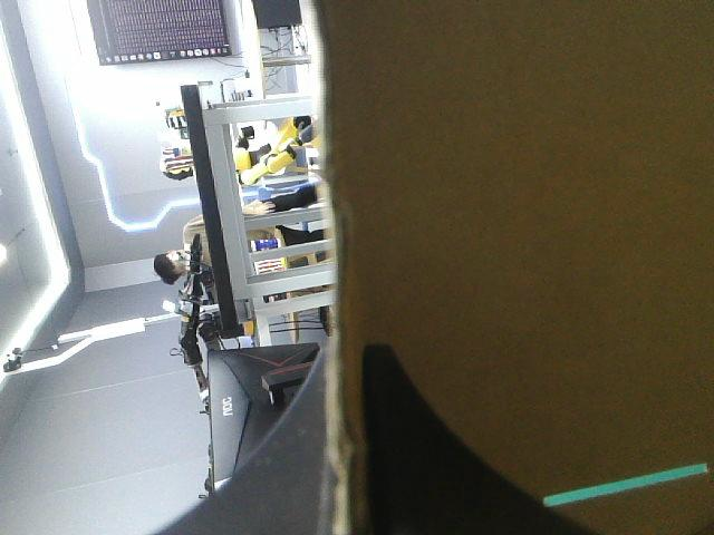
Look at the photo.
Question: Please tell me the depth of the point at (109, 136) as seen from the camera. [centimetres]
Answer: 458.4 centimetres

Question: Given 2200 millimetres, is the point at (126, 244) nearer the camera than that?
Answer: no

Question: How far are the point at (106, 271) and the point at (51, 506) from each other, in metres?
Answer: 2.176 metres

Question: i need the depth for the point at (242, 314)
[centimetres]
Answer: 176.5 centimetres

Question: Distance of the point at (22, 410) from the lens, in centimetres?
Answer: 362.0 centimetres

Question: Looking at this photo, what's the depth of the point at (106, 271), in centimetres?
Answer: 476.1 centimetres

